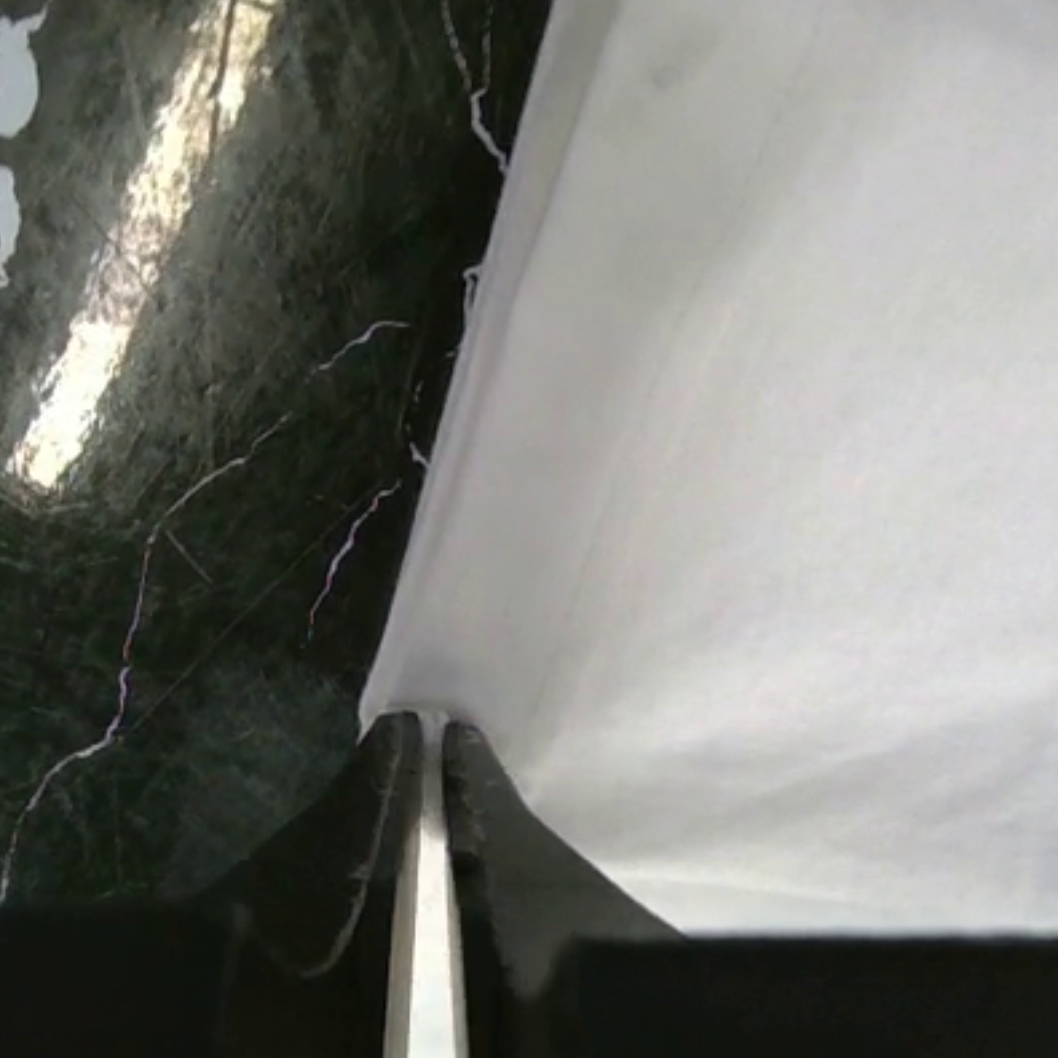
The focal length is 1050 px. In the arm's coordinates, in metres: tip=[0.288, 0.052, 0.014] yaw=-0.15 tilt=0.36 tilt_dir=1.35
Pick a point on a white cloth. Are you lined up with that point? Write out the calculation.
White cloth: at (850, 577)
Going straight down, the gripper lands at: (432, 739)
Error right in the image ≈ 0.057 m
Error up in the image ≈ 0.025 m
Image right, in the arm's axes = (cos(yaw), sin(yaw)) = (cos(-0.15), sin(-0.15)) = (0.989, -0.149)
Image up, in the arm's axes = (-sin(yaw), cos(yaw)) = (0.149, 0.989)
Move = error right × image right + error up × image up = 0.057 × (0.989, -0.149) + 0.025 × (0.149, 0.989) = (0.060, 0.016) m
Goal = tip + move = (0.288, 0.052) + (0.060, 0.016) = (0.348, 0.068) m
Length of the move = √(0.060² + 0.016²) = 0.062 m
Lined up (within 0.02 m)? 0.062 ≥ 0.02, so no
